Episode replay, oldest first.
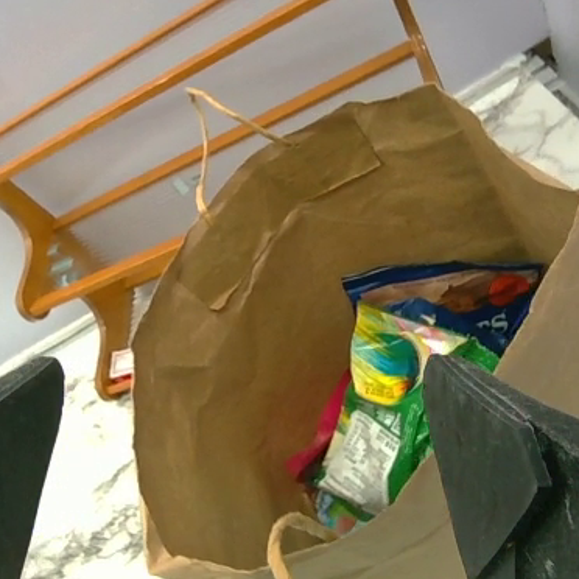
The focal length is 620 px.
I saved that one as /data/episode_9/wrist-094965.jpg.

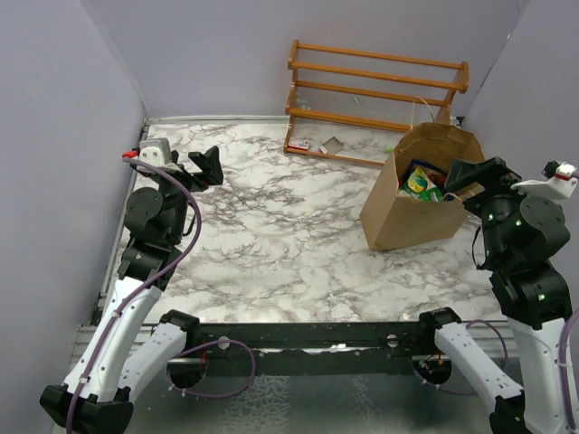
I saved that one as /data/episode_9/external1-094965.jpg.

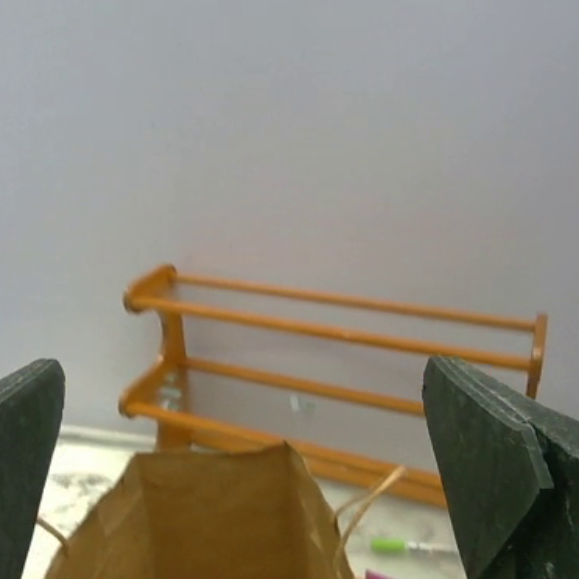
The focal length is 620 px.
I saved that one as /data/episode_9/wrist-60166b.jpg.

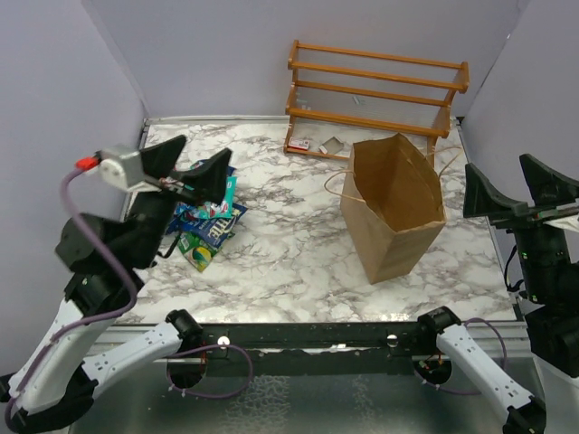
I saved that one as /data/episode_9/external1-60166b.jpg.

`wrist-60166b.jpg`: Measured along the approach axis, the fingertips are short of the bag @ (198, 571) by 6.5cm.
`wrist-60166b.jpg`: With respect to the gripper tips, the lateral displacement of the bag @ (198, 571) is 5.3cm left.
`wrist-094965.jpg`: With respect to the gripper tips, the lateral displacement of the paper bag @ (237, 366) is 1.3cm left.
